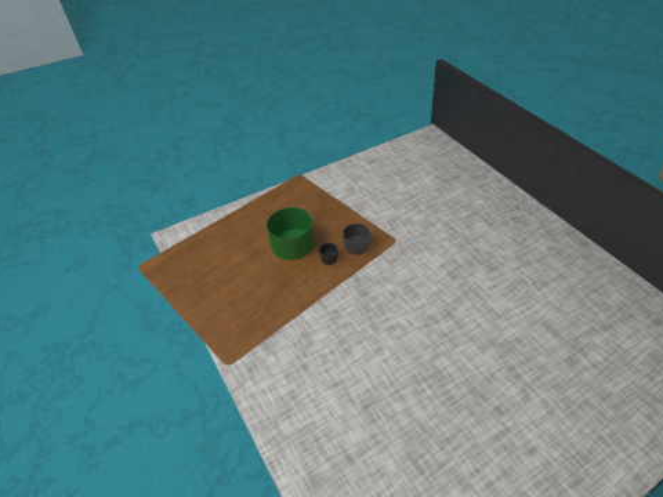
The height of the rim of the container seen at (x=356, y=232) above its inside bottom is 38 mm.
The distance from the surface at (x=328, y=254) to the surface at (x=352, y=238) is 78 mm.
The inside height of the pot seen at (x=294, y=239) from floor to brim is 70 mm.
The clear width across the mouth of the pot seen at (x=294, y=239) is 103 mm.
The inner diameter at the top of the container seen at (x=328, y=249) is 40 mm.
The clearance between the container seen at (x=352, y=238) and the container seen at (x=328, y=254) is 21 mm.
